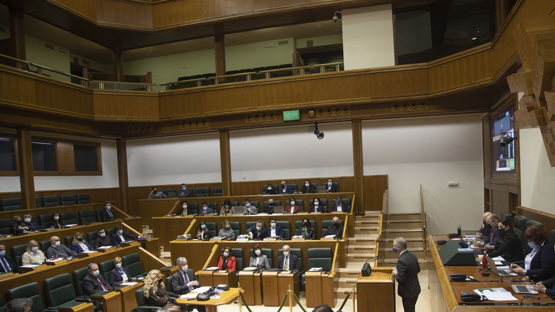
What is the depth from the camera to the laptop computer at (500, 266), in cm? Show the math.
Edges: (488, 257), (517, 274)
True span across the view ≈ 37.9 cm
Span in the image = sqrt((517 - 488)^2 + (274 - 257)^2) = 34 px
Focal length ≈ 400 px
Distance from the camera = focal length * true span / span in the image = 400 * 37.9 / 34 = 445.9 cm
